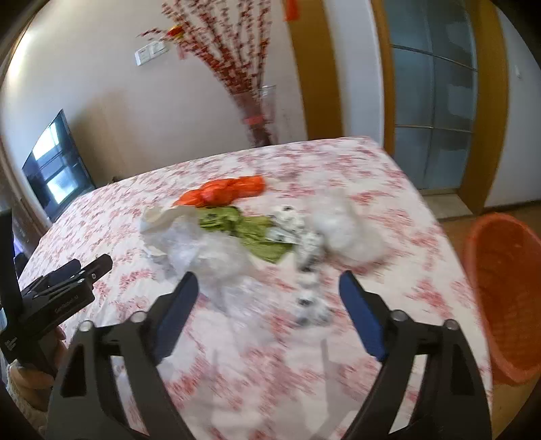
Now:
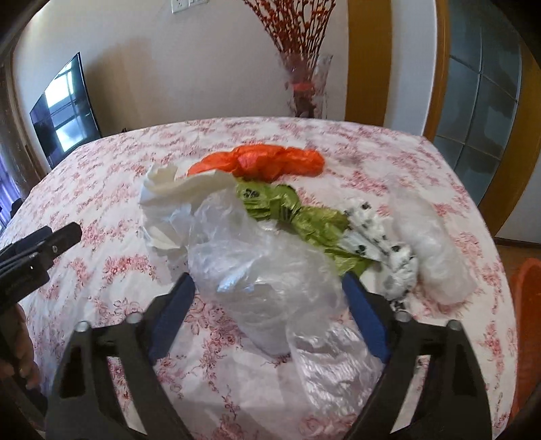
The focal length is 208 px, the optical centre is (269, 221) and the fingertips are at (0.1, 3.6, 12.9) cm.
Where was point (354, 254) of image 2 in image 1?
[277, 241]
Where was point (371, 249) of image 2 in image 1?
[288, 236]
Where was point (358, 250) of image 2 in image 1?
[279, 239]
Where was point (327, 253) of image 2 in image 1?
[260, 244]
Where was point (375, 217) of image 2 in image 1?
[296, 215]
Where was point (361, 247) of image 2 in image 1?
[281, 236]
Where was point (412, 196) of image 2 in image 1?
[330, 192]
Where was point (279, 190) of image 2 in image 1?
[227, 210]
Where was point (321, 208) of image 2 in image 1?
[256, 217]
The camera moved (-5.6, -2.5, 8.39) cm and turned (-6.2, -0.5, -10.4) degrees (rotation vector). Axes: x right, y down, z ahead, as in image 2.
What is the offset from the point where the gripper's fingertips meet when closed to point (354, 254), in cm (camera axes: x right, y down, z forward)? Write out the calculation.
In image 1: (277, 241)
Lens distortion: too large to triangulate
Depth by eye ≈ 14.7 cm
Right of the camera ≈ 6.5 cm
Down from the camera ≈ 2.5 cm
From the fingertips = (right, down, depth) - fingertips = (6.5, 2.5, 14.7) - (0.1, 3.6, 12.9) = (6.4, -1.1, 1.8) cm
Would closing now pinch that exact spot? no
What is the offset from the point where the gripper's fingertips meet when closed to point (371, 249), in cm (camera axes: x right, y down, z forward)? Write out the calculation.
In image 1: (288, 236)
Lens distortion: too large to triangulate
Depth by eye ≈ 14.4 cm
Right of the camera ≈ 7.8 cm
Down from the camera ≈ 2.2 cm
From the fingertips = (right, down, depth) - fingertips = (7.8, 2.2, 14.4) - (0.1, 3.6, 12.9) = (7.7, -1.4, 1.5) cm
Would closing now pinch that exact spot? no
